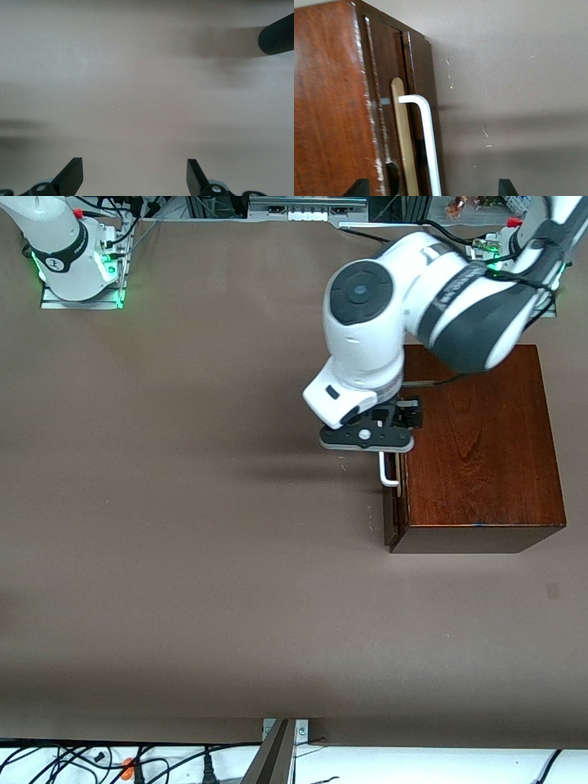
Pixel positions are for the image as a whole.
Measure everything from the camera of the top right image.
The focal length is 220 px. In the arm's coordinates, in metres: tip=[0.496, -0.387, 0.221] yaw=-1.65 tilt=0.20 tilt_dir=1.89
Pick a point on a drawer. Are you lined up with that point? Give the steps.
Drawer: pixel (418, 133)
Going straight down, the gripper lands at: (465, 114)
Offset right in the image ~ -0.042 m
Offset up in the image ~ 0.010 m (measured in the arm's xy plane; from this camera angle, the point appears below the landing spot)
Image right, in the arm's axes = (cos(yaw), sin(yaw)) = (cos(-1.65), sin(-1.65)) = (-0.079, -0.997)
Image up, in the arm's axes = (-sin(yaw), cos(yaw)) = (0.997, -0.079)
Move = offset right * image right + offset up * image up = -0.042 * (-0.079, -0.997) + 0.010 * (0.997, -0.079) = (0.013, 0.041) m
Target = tip + move = (0.496, -0.387) + (0.013, 0.041) = (0.509, -0.346) m
Length of the move = sqrt(0.013**2 + 0.041**2) = 0.043 m
Lined up (within 0.02 m)? 0.043 >= 0.02, so no
